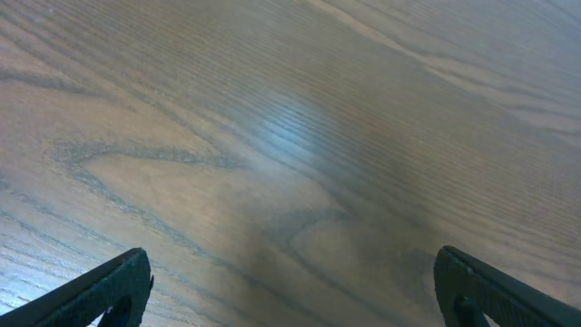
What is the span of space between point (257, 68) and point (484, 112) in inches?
8.94

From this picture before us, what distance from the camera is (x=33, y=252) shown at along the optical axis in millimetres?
157

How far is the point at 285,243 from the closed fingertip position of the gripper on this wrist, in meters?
0.099

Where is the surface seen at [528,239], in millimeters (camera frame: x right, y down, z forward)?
(201, 64, 243)

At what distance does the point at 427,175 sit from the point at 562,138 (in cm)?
18.5

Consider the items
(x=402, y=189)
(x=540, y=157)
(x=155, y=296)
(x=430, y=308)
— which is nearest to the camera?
(x=155, y=296)

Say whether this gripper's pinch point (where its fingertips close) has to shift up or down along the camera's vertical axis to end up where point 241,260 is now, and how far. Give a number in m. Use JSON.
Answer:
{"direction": "down", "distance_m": 0.026}

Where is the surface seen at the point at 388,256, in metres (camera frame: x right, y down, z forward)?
(0.071, 0.067, 0.207)

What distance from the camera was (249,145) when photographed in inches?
8.40

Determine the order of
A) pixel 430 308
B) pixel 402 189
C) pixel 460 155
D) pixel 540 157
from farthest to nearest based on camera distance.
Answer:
pixel 540 157 > pixel 460 155 > pixel 402 189 > pixel 430 308

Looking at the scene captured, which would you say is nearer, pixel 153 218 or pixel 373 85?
pixel 153 218

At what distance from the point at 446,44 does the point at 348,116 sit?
16.7 cm

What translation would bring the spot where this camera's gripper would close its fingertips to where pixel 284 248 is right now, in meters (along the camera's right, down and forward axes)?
(-0.002, 0.021, 0.096)

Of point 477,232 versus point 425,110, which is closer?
point 477,232

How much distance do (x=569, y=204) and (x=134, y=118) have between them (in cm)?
37.8

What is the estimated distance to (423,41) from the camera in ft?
1.016

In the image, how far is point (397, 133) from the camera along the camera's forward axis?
0.825 feet

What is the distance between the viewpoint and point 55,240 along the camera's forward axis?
162mm

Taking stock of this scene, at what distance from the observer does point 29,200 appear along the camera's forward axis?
0.166 metres

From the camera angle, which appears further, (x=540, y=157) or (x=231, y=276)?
(x=540, y=157)

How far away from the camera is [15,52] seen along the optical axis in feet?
0.649

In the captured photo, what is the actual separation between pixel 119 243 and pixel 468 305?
0.564 feet

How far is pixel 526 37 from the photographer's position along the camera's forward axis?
36.3 centimetres

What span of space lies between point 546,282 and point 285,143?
0.764ft

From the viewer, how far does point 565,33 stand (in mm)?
389

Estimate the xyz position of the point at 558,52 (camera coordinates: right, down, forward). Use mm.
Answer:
(341, -138, 368)

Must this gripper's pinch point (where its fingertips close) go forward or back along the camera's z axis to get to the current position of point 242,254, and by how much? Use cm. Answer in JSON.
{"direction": "forward", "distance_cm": 8.9}
